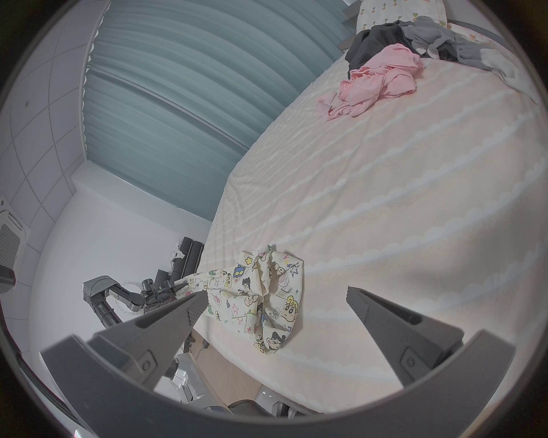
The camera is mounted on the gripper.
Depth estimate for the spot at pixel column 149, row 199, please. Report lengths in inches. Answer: 79 in.
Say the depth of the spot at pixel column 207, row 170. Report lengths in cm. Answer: 173 cm.
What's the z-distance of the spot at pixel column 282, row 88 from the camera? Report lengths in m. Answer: 1.03 m.
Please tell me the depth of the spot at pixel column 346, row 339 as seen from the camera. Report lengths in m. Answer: 0.15 m.
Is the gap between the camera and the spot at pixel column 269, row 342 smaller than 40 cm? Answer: Yep.
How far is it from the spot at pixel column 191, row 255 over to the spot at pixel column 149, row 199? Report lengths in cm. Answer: 118 cm.
